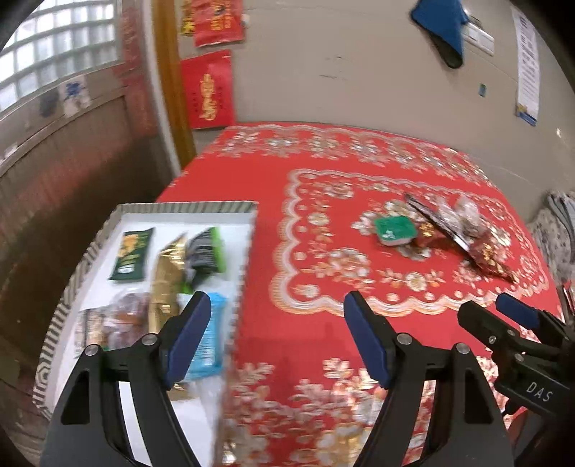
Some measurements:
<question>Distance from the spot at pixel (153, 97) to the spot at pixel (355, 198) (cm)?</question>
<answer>Estimated: 63.8 cm.</answer>
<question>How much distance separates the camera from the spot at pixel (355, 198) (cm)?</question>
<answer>Depth: 33.6 cm.</answer>
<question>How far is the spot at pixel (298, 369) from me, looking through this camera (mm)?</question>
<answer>Approximately 168 mm.</answer>
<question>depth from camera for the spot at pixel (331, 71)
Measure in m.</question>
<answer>Roughly 0.501 m.</answer>
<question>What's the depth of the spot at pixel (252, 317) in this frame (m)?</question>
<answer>The spot at pixel (252, 317) sits about 0.205 m away.</answer>
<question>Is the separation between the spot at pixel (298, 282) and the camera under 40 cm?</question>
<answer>yes</answer>
